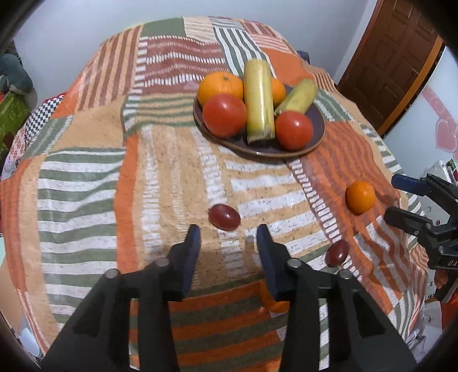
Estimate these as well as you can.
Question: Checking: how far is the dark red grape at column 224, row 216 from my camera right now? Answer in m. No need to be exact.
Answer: approx. 0.14 metres

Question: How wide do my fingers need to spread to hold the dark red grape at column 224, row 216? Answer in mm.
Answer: approx. 21 millimetres

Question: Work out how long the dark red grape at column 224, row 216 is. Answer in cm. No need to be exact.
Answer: approx. 3 centimetres

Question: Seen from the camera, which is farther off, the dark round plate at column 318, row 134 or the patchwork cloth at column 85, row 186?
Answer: the dark round plate

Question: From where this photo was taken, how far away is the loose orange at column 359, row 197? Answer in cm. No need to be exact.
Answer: approx. 15 centimetres

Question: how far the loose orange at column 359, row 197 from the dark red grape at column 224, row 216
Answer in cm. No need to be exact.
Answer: approx. 15 centimetres

